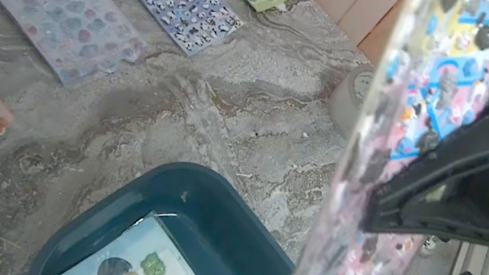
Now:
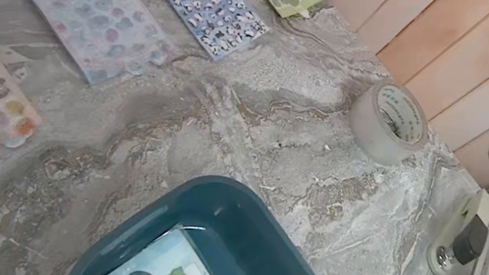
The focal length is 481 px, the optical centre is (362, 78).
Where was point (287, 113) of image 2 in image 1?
[264, 103]
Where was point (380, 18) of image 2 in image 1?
[359, 8]
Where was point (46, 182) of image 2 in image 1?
[21, 177]
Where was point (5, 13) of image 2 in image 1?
out of view
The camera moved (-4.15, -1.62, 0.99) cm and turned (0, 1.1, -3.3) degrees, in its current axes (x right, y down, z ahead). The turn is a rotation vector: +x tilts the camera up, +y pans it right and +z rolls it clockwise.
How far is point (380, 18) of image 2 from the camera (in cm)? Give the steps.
In image 1: (359, 8)
Lens distortion: small, but non-square pixels can throw off triangulation
Depth: about 75.6 cm
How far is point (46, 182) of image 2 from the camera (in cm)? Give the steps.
In image 1: (21, 177)
Lens distortion: small, but non-square pixels can throw off triangulation
Depth: about 35.9 cm
